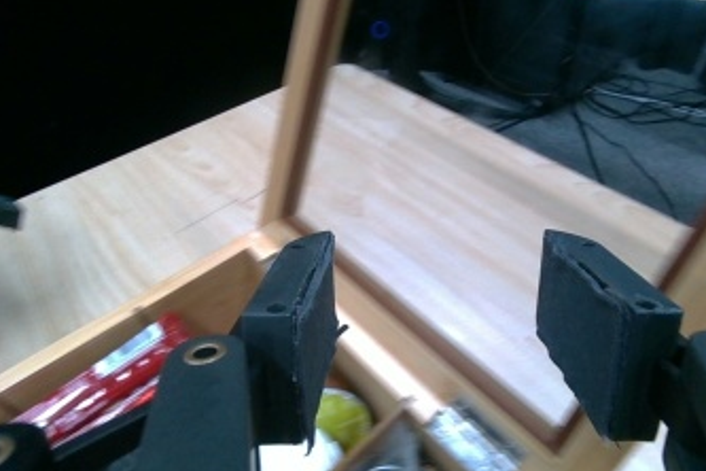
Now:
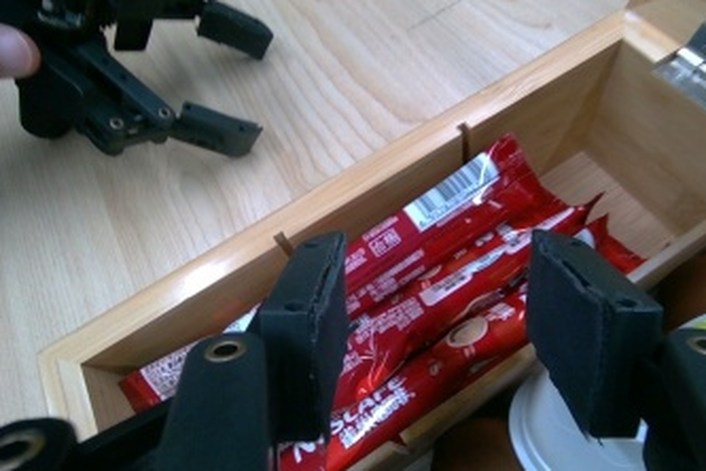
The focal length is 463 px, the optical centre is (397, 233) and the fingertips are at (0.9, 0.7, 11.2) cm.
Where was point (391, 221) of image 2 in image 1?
[83, 373]
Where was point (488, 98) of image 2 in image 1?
[158, 289]
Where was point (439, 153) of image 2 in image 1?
[120, 327]
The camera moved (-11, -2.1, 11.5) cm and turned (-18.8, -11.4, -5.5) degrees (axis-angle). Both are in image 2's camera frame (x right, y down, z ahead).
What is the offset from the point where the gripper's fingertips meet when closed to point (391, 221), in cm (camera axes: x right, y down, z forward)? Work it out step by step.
Same point in image 1: (83, 373)
Lens distortion: small
Without the rotation = (83, 373) rotated by (18.8, 11.4, 5.5) degrees = (207, 188)
Shift in x = 207 - 391 = -184 px
Pixels from centre = 207 - 397 = -190 px
Depth = (focal length · move right - pixels from centre · move ahead) / shift = (463 · (-11) - (-190) · 11.5) / (-184) = (-5093 - (-2185)) / (-184) = -2908 / (-184) = 15.8 cm
Right of the camera = (x - centre x) · depth / focal length = (391 - 397) · 15.8 / 463 = -0.2 cm
Down from the camera = (y - centre y) · depth / focal length = (221 - 233) · 15.8 / 463 = -0.4 cm
Offset = (right, down, depth) - fingertips = (-0.2, -0.4, 15.8) - (0.9, 0.7, 11.2) = (-1.1, -1.1, 4.6) cm
Is that point where the fingertips would close? no
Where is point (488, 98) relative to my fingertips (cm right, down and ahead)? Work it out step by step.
Same point in image 1: (158, 289)
Lens distortion: small
Without the rotation = (158, 289) rotated by (18.8, 11.4, 5.5) degrees = (265, 119)
Shift in x = 265 - 488 = -223 px
Pixels from centre = 265 - 397 = -132 px
Depth = (focal length · move right - pixels from centre · move ahead) / shift = (463 · (-11) - (-132) · 11.5) / (-223) = (-5093 - (-1518)) / (-223) = -3575 / (-223) = 16.0 cm
Right of the camera = (x - centre x) · depth / focal length = (488 - 397) · 16.0 / 463 = 3.1 cm
Down from the camera = (y - centre y) · depth / focal length = (98 - 233) · 16.0 / 463 = -4.7 cm
Offset = (right, down, depth) - fingertips = (3.1, -4.7, 16.0) - (0.9, 0.7, 11.2) = (2.2, -5.4, 4.8) cm
Is that point where the fingertips would close? no
